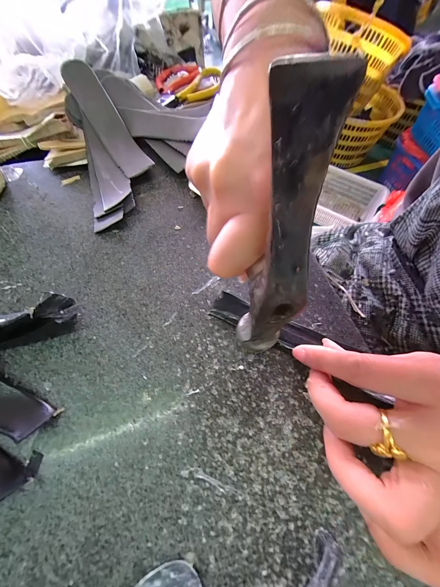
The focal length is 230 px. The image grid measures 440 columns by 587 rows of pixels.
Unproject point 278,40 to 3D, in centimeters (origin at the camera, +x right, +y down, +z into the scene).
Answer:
(2.7, -11.7, 10.4)

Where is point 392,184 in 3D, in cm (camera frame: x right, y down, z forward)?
(105.7, -66.8, 138.2)

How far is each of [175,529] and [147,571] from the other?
2.0cm

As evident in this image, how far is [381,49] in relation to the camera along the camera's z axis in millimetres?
1028

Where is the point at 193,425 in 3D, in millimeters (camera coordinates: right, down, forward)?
(-17, 85, 145)

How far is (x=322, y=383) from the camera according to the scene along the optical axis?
5.20 inches

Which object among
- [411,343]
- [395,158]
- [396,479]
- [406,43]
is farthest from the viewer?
[395,158]

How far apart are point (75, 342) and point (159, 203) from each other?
0.156 meters

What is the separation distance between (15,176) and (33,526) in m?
0.321

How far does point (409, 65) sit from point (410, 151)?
0.798 metres

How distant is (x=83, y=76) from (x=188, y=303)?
12.69 inches

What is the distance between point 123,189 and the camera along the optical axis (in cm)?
22.9

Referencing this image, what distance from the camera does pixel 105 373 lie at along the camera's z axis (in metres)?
0.159

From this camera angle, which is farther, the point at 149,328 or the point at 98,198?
the point at 98,198

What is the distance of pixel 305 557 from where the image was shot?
11.8 cm

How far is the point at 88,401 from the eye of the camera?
0.494 feet

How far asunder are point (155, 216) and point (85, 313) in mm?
116

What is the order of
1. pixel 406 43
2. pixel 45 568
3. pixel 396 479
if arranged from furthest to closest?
pixel 406 43, pixel 45 568, pixel 396 479

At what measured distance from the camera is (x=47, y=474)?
0.435ft

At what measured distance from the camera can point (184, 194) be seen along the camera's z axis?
0.245 m

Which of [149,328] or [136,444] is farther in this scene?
[149,328]

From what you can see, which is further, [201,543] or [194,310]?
[194,310]

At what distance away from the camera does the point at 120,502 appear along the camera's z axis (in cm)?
12.7
